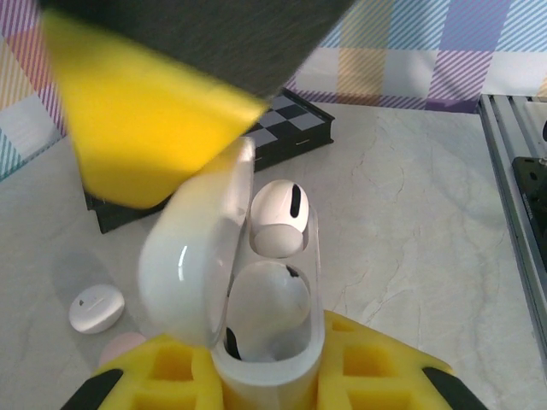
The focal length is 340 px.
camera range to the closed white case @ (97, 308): 310mm
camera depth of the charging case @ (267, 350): 58mm
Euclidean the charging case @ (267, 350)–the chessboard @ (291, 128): 455mm
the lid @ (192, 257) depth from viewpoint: 55mm
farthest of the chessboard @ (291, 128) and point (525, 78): point (525, 78)
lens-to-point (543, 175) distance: 416mm
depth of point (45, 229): 430mm
